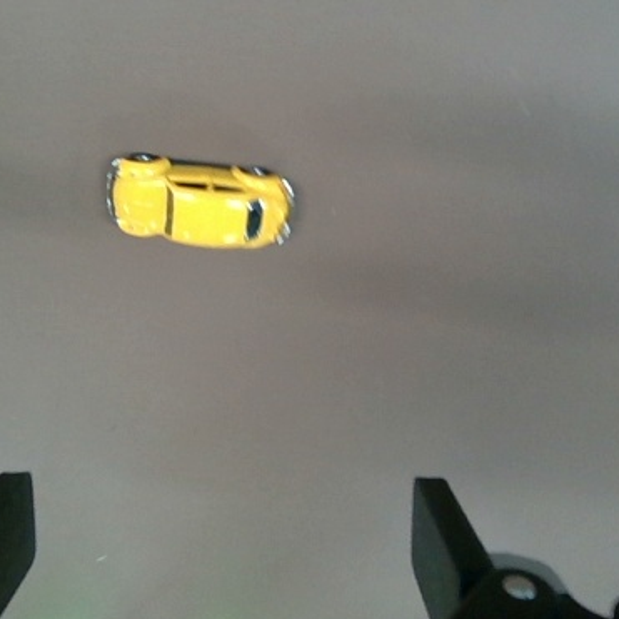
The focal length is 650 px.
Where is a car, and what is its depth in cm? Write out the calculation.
Pixel: (187, 202)
Edges: (106, 191), (290, 214)
Size in the image = sqrt((290 - 106)**2 + (214 - 191)**2) = 185 px
Physical size ~ 10.9 cm
Distance = focal length * physical size / size in the image = 650 * 10.9 / 185 = 38.3 cm
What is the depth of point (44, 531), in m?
0.52
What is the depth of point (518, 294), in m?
0.42
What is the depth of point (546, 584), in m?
0.10
